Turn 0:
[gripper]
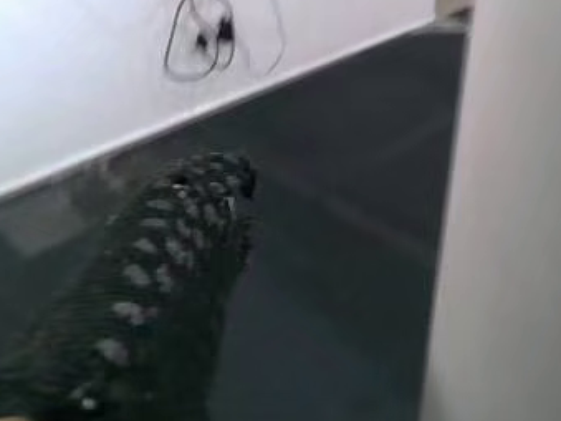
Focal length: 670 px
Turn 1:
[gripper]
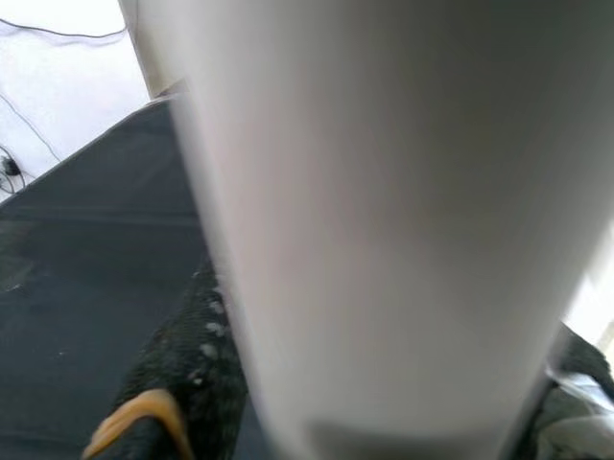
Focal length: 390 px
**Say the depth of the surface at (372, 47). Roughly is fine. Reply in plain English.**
It's about 5cm away.

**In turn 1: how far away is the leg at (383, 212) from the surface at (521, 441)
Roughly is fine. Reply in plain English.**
About 5cm apart.

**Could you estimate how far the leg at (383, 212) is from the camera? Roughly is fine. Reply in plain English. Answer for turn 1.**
The camera is 6cm from the leg at (383, 212).

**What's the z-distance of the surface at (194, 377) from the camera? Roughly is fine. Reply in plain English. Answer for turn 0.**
I'd estimate 7cm.

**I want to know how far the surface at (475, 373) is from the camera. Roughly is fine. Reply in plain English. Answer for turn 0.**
7cm.

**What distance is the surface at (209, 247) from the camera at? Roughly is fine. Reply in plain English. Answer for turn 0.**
I'd say 8cm.

